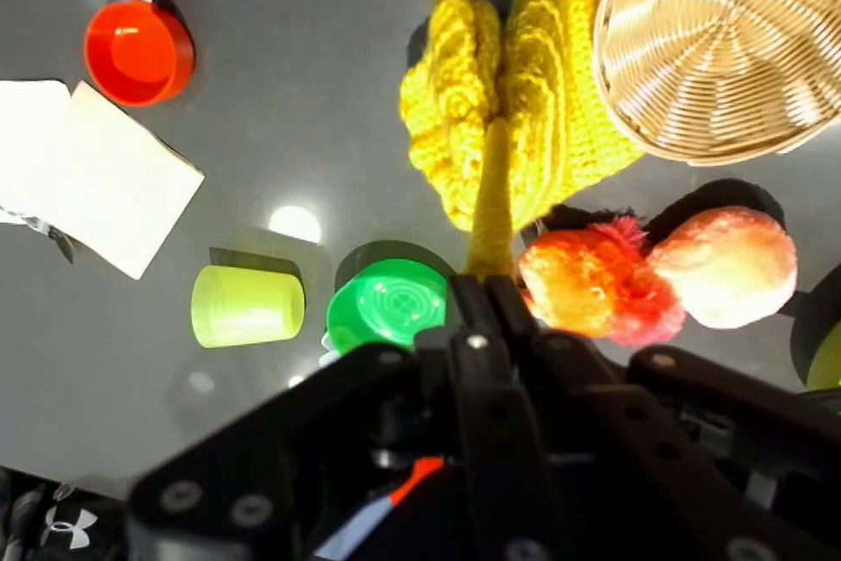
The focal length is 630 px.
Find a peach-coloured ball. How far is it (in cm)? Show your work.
Pixel: (727, 265)
Edges: (692, 217), (771, 315)
Apparent size = √((771 − 692)² + (315 − 217)²) = 126 px
True size ≈ 8.1 cm
Depth = focal length × true size / apparent size = 630 × 8.1 / 126 = 40.5 cm
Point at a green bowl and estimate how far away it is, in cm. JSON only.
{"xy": [381, 305], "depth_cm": 56.9}
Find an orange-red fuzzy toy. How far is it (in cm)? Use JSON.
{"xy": [577, 283], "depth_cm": 43.5}
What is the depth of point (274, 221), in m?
0.56
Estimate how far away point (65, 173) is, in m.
0.60
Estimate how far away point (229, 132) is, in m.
0.53
